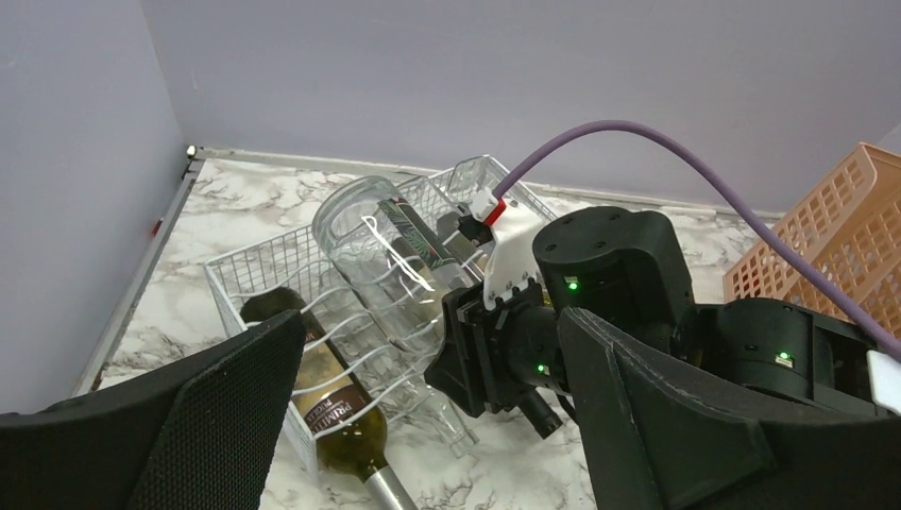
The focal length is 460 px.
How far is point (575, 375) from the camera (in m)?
0.136
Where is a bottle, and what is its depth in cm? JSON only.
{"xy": [352, 446], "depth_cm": 42.3}
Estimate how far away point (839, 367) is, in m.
0.228
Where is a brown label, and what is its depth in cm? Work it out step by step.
Pixel: (342, 404)
Edges: (307, 425), (360, 392)
Size in pixels = √((360 - 307)² + (425 - 392)²) = 62 px
True size ≈ 5.6 cm
Depth = focal length × true size / size in pixels = 460 × 5.6 / 62 = 41.5 cm
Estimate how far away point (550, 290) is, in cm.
24.8
